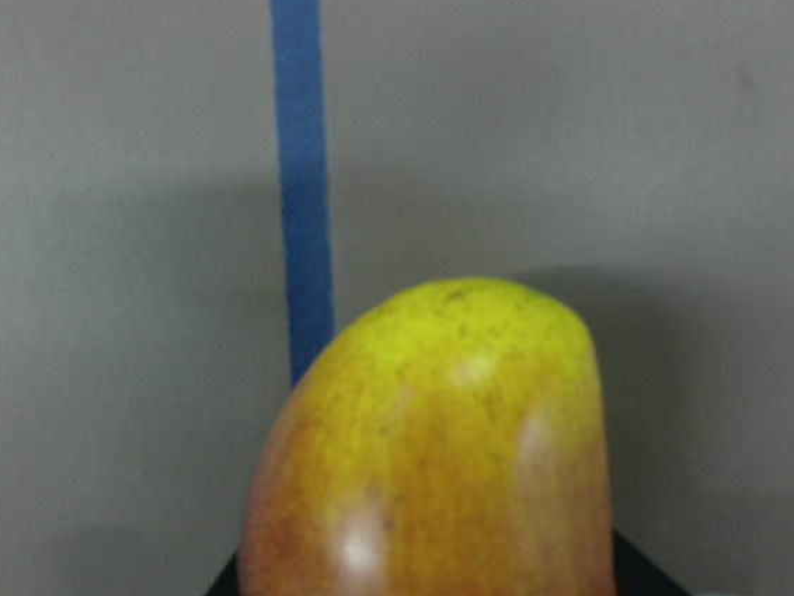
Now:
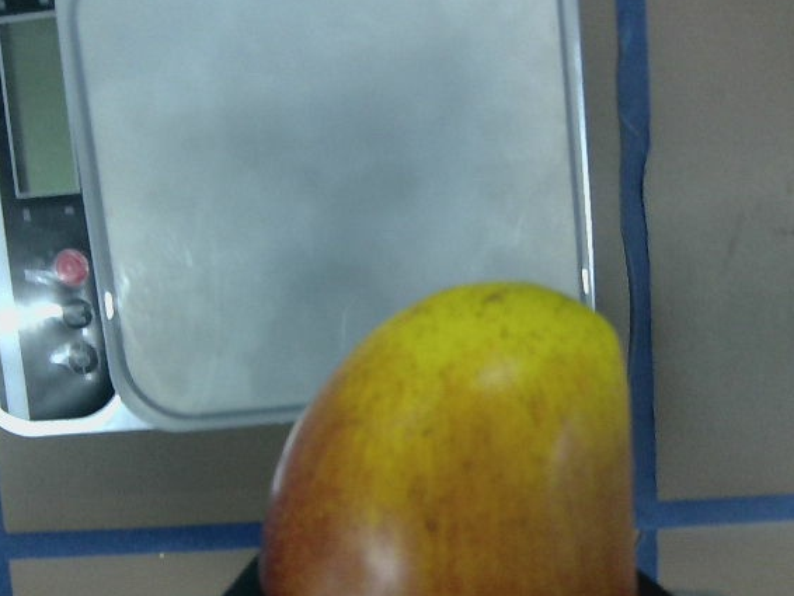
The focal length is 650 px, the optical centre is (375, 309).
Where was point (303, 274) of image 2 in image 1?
out of view
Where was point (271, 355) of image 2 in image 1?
out of view
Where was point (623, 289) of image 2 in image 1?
out of view
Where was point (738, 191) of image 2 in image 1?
out of view
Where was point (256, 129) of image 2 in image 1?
out of view
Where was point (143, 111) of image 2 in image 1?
out of view
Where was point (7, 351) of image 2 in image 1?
out of view
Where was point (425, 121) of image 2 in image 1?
out of view
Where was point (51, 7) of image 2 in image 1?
out of view
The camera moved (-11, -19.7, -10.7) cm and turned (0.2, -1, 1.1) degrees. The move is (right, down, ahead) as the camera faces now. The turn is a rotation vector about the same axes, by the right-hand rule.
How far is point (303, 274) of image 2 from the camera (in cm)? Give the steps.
In image 1: out of view, so can't triangulate
Depth ≈ 19.3 cm
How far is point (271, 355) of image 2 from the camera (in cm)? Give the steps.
In image 1: out of view, so can't triangulate
Depth ≈ 19.6 cm
